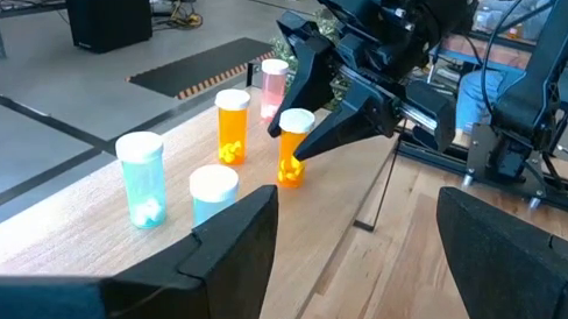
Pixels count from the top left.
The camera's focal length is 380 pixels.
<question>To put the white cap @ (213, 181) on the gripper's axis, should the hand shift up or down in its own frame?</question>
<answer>It's down.</answer>
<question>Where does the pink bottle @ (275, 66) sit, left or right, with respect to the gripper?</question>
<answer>Going by the photo, left.</answer>
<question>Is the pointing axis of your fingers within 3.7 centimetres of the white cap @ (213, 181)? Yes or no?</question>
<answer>No.</answer>
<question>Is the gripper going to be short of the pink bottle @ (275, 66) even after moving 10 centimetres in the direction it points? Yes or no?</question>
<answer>Yes.</answer>
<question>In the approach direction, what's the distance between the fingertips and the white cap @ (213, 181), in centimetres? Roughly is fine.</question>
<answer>10 centimetres or so.</answer>
